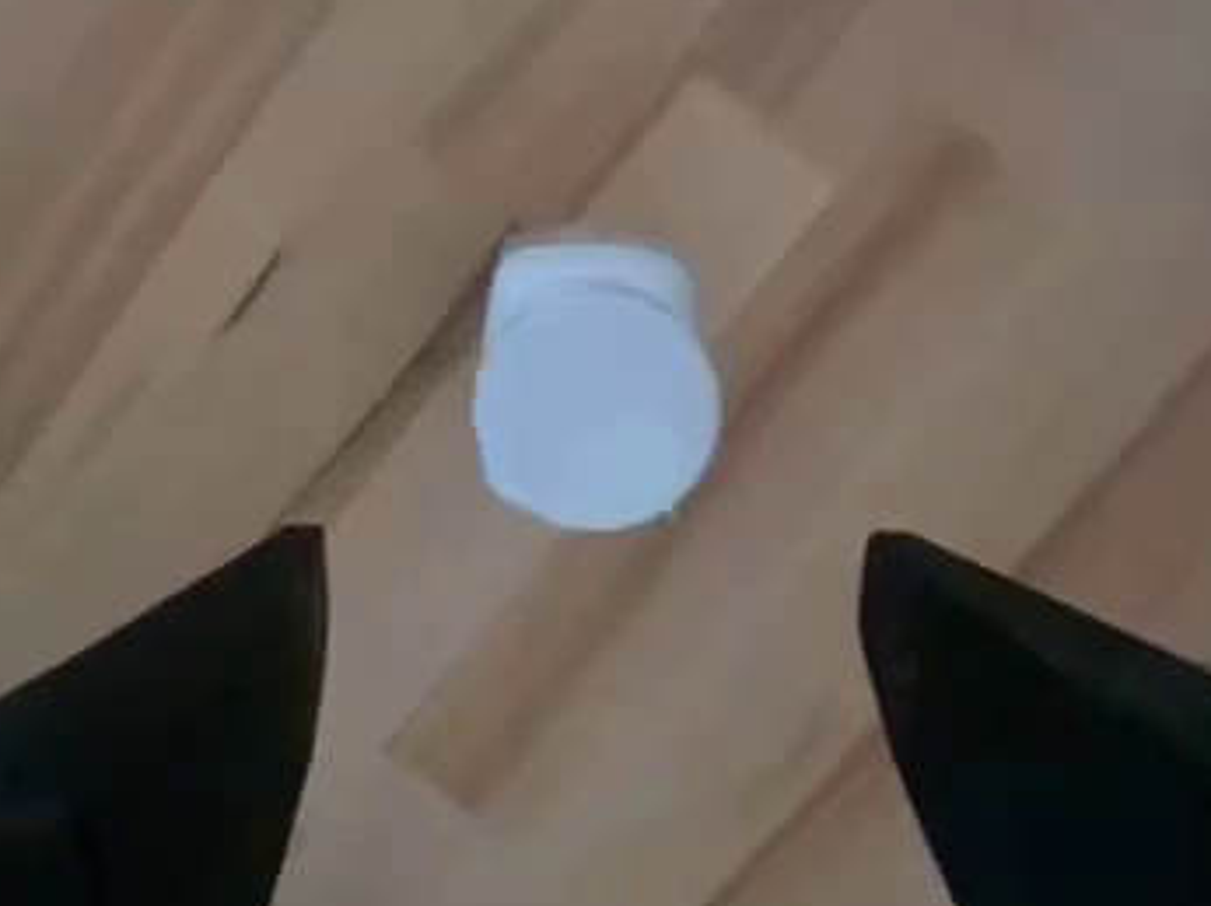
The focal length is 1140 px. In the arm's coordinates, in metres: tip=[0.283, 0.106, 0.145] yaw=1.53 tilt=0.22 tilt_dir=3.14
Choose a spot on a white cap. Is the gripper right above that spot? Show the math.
White cap: pixel (593, 390)
Where the gripper would land: (581, 454)
Gap right in the image ≈ 0.003 m
Gap up in the image ≈ 0.011 m
Image right, in the arm's axes = (cos(yaw), sin(yaw)) = (cos(1.53), sin(1.53)) = (0.041, 0.999)
Image up, in the arm's axes = (-sin(yaw), cos(yaw)) = (-0.999, 0.041)
Move = gap right × image right + gap up × image up = 0.003 × (0.041, 0.999) + 0.011 × (-0.999, 0.041) = (-0.011, 0.003) m
New position = tip + move = (0.283, 0.106) + (-0.011, 0.003) = (0.272, 0.109) m
Distance to move = √((-0.011)² + 0.003²) = 0.011 m
Lined up (within 0.02 m)? 0.011 < 0.02, so yes
